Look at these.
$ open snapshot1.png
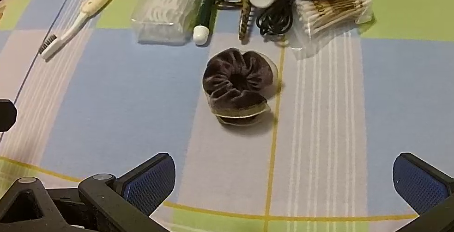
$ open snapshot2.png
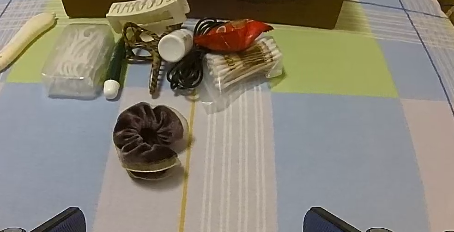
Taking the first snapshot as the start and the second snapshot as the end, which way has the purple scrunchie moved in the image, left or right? left
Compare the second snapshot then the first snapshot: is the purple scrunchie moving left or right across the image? right
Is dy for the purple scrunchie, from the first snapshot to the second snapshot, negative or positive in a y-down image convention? positive
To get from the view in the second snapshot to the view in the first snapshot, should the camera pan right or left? left
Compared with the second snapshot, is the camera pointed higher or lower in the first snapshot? lower
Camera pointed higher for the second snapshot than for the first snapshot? yes
